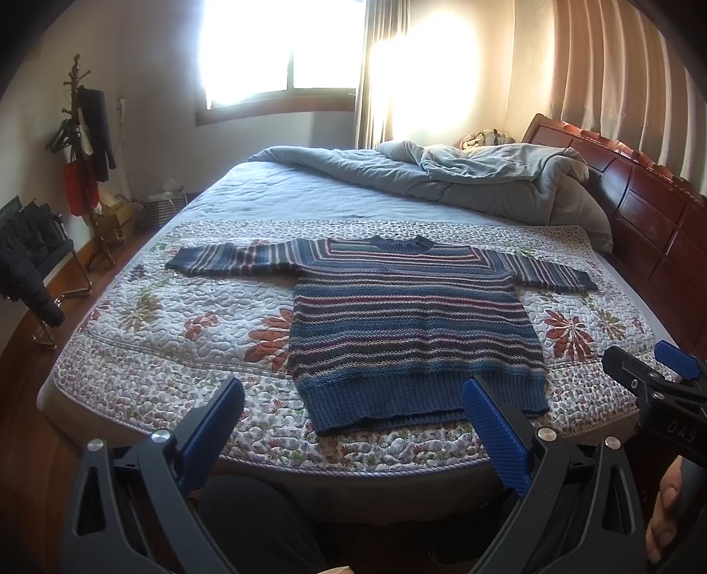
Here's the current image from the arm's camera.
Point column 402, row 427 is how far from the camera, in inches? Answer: around 14.2 in
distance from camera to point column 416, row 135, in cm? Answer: around 179.7 cm
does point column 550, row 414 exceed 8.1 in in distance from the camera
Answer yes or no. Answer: yes
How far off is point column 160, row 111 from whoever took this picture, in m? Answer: around 1.478 m
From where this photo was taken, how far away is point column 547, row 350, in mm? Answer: around 455 mm
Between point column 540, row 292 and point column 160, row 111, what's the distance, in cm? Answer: around 288.3 cm
